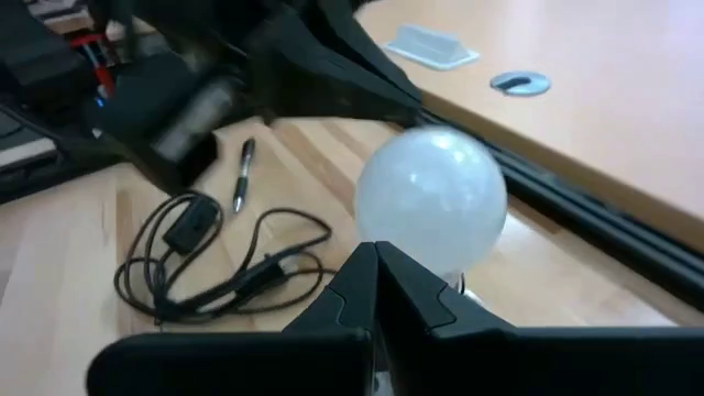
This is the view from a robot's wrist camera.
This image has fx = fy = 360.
Given 20 cm, is the spot at pixel (135, 222) nearer the camera than that? Reply YES or NO.
Answer:
NO
If you measured from the camera, would the spot at pixel (497, 157) or the spot at pixel (261, 178) be closer?
Answer:
spot at pixel (497, 157)
Which one's further back, the spot at pixel (48, 105) or the spot at pixel (146, 248)?
Answer:
spot at pixel (48, 105)
How far from the camera would you say the spot at pixel (32, 171) is? Give it in centimetres. Number only.
Answer:
44.5
depth from camera for the spot at pixel (666, 194)
Give it in centimetres. Number only.
Answer:
28.9
